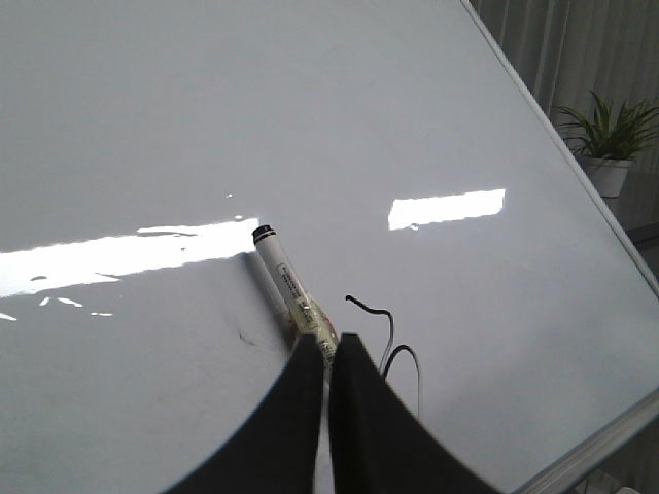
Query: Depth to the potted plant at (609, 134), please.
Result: about 1.801 m
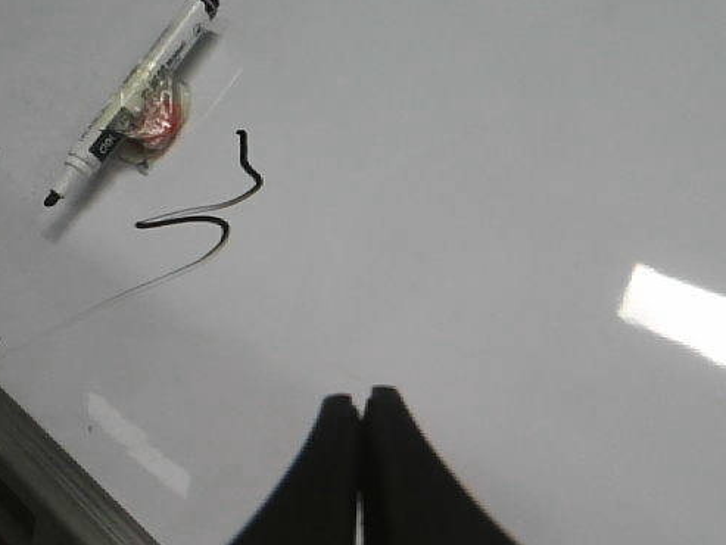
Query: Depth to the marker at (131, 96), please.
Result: about 0.351 m
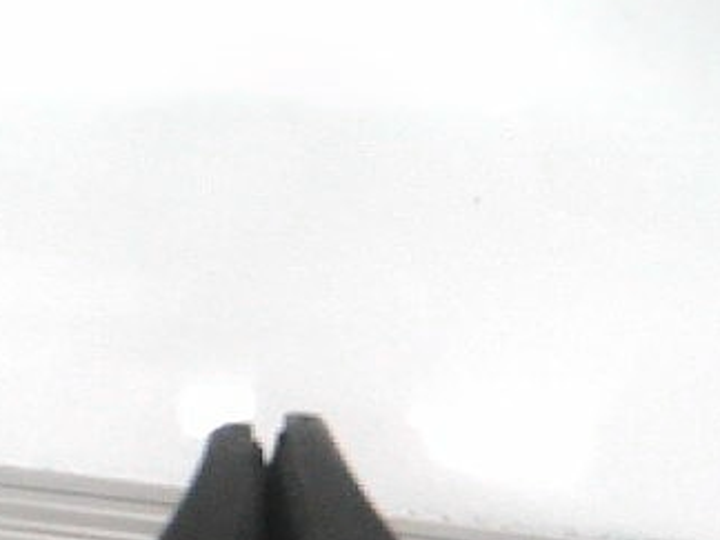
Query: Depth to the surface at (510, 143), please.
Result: about 0.222 m
